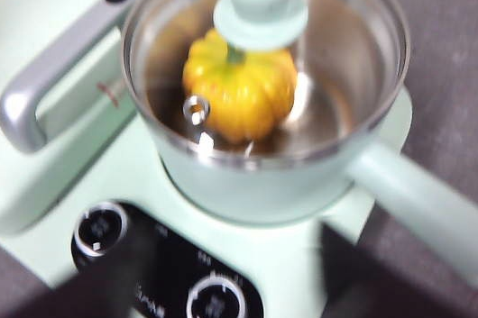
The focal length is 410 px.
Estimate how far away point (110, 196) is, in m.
0.282
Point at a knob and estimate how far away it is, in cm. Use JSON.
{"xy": [216, 303], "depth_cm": 22.2}
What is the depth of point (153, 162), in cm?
29.3
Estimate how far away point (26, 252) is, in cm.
26.6
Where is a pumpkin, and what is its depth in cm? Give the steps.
Location: (249, 88)
Edge pixels: (183, 75), (292, 105)
Size in the image = sqrt((292 - 183)**2 + (105 - 75)**2) = 113 px
Physical size ~ 7.6 cm
Depth = focal length * physical size / size in the image = 410 * 7.6 / 113 = 27.6 cm
